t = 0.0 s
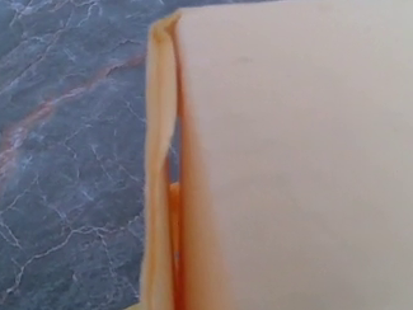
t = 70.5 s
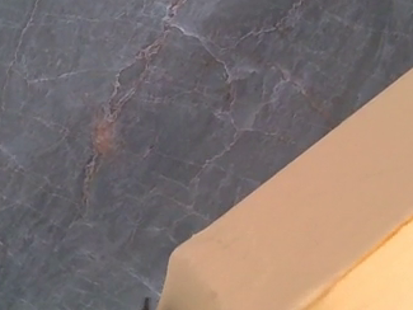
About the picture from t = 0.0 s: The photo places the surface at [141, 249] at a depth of 147 millimeters.
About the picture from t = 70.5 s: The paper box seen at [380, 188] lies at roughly 85 millimeters from the camera.
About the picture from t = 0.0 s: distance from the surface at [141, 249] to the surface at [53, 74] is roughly 74 millimeters
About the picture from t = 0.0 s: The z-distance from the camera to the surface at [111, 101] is 173 millimeters.
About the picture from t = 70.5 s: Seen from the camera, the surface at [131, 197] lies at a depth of 213 millimeters.
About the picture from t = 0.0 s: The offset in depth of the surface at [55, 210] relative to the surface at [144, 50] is -34 millimeters.
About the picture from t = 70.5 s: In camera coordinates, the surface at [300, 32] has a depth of 231 millimeters.
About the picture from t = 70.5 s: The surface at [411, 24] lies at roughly 231 millimeters from the camera.
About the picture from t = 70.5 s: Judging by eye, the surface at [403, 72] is 225 millimeters from the camera.
